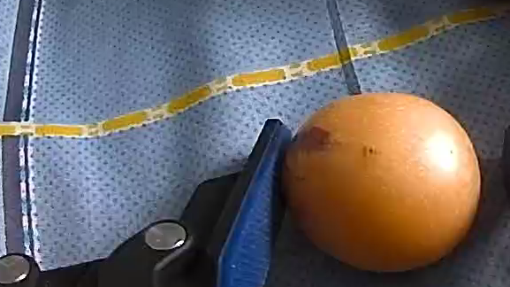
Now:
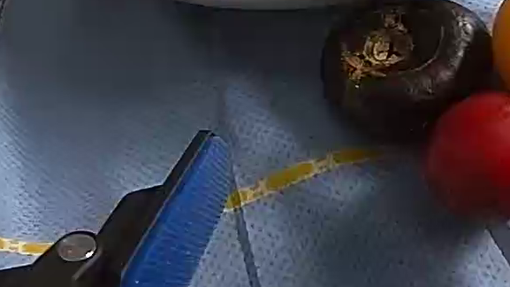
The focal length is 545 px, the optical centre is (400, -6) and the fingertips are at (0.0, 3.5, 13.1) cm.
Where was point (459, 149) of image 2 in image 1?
out of view
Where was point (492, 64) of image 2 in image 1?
out of view
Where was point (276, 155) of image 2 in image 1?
[388, 13]
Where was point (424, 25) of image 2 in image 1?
out of view
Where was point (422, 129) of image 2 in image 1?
out of view
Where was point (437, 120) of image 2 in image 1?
out of view
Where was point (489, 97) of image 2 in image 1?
out of view
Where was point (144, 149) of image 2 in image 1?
[241, 8]
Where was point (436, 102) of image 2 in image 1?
out of view
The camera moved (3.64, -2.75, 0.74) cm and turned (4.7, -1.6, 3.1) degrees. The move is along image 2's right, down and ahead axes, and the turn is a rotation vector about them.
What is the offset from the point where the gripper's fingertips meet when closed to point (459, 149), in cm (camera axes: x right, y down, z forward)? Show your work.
Same point in image 1: out of view, so can't triangulate
Depth ~ 11.8 cm
Right of the camera = (x - centre x) * depth / focal length = (459 - 400) * 11.8 / 545 = 1.3 cm
Down from the camera = (y - centre y) * depth / focal length = (149 - (-6)) * 11.8 / 545 = 3.4 cm
Offset = (right, down, depth) - fingertips = (1.3, 3.4, 11.8) - (0.0, 3.5, 13.1) = (1.3, -0.1, -1.3) cm
Between the fingers? yes
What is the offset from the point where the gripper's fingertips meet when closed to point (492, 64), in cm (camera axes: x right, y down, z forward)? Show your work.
Same point in image 1: out of view, so can't triangulate
Depth ~ 14.3 cm
Right of the camera = (x - centre x) * depth / focal length = (492 - 400) * 14.3 / 545 = 2.4 cm
Down from the camera = (y - centre y) * depth / focal length = (64 - (-6)) * 14.3 / 545 = 1.8 cm
Offset = (right, down, depth) - fingertips = (2.4, 1.8, 14.3) - (0.0, 3.5, 13.1) = (2.4, -1.7, 1.2) cm
Between the fingers? no
